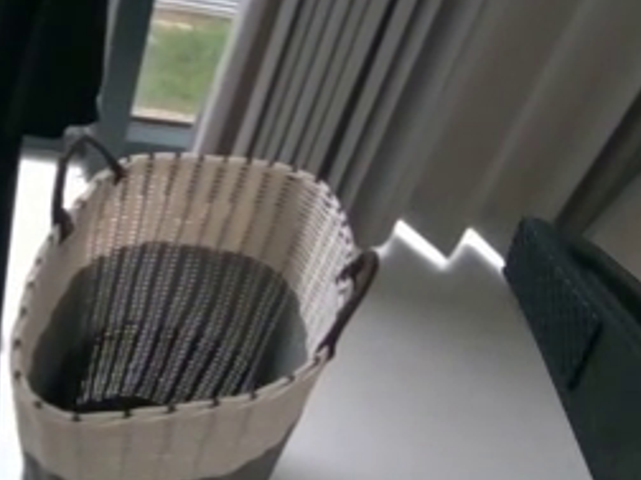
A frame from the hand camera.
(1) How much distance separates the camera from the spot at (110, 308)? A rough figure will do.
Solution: 1.2 meters.
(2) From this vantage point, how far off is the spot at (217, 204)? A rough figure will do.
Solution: 1.1 meters.
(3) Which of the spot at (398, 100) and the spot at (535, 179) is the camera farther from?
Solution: The spot at (535, 179).
